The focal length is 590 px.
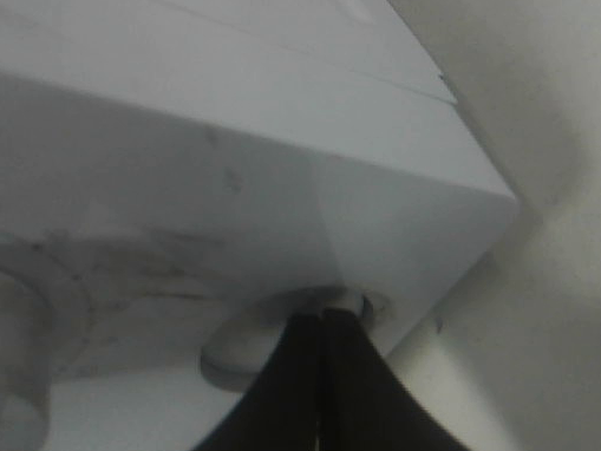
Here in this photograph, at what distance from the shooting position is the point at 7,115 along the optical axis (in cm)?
6.8

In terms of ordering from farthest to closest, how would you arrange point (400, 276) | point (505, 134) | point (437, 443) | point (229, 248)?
point (505, 134) > point (400, 276) > point (229, 248) > point (437, 443)

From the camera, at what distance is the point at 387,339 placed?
0.13 meters

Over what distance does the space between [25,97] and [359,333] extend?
0.07 metres

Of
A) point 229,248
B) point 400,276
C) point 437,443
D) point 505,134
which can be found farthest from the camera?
point 505,134

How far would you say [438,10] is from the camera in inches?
6.67

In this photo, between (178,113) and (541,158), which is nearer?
(178,113)

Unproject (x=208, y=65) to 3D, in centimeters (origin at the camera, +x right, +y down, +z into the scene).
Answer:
(-1.4, -2.4, 8.7)

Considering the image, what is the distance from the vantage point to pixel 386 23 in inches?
6.16

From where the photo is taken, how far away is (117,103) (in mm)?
71

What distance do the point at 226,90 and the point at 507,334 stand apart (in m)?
0.09

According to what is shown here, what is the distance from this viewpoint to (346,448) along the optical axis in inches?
2.89

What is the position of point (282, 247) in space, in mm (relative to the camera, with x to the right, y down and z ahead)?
(-3, 4, 98)

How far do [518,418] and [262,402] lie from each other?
6.9 centimetres

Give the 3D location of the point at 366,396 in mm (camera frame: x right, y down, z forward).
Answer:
(9, 24, 85)

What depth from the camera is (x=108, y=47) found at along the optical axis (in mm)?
77

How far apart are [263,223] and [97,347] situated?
37mm

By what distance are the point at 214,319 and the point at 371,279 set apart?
0.03 m

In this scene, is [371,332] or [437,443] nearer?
[437,443]

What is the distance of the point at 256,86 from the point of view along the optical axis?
90 mm

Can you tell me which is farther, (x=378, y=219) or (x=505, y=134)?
(x=505, y=134)

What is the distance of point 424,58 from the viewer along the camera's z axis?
0.15 metres
